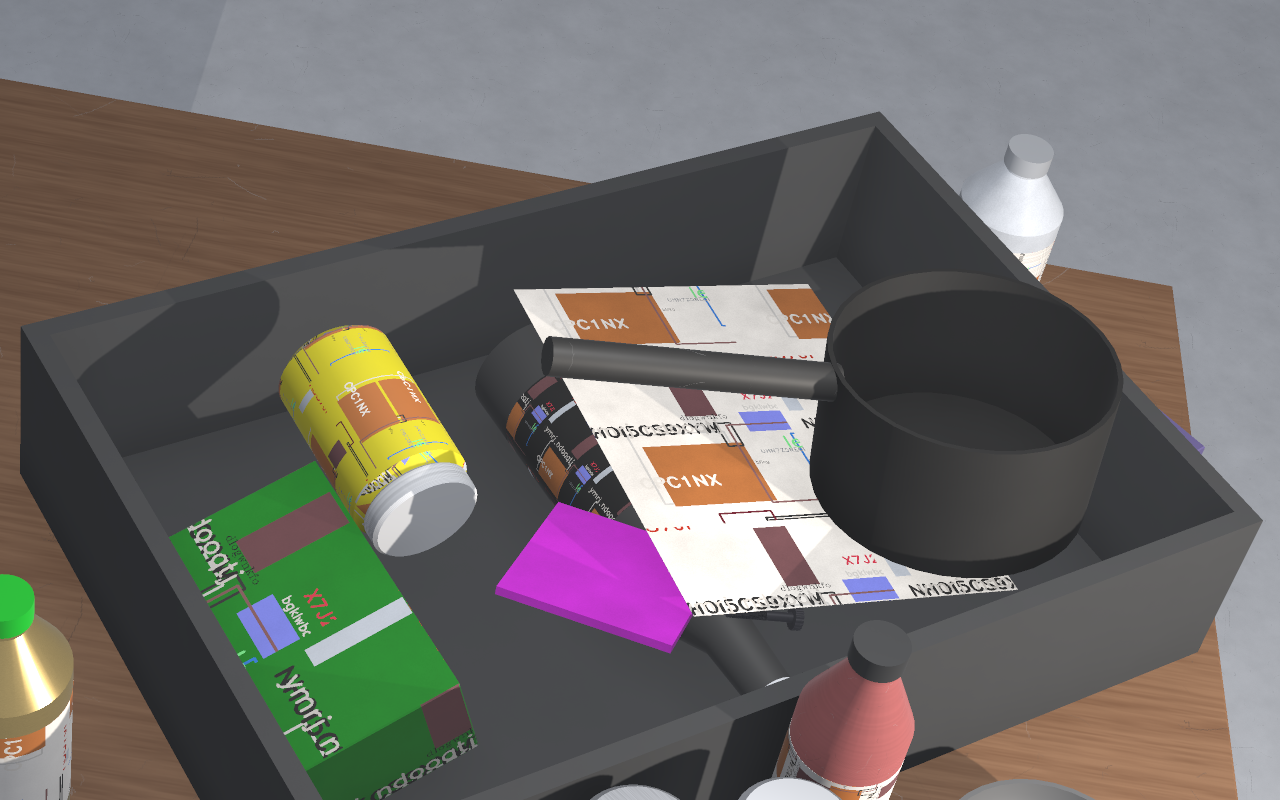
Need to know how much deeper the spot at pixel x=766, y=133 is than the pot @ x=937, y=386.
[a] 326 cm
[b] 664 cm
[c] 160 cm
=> c
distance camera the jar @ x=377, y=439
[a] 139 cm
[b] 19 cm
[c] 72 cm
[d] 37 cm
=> a
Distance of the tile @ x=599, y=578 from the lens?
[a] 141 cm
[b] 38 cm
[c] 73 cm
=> a
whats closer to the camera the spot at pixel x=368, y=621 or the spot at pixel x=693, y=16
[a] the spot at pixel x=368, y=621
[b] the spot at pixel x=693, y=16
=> a
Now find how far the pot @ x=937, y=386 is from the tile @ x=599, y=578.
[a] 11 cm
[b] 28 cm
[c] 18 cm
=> b
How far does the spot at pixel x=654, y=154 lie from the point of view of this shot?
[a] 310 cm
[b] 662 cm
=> a
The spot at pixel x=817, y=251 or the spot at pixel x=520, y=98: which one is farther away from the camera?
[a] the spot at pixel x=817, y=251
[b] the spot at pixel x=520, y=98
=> b
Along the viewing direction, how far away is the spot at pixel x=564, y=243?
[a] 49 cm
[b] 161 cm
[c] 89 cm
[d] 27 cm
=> b
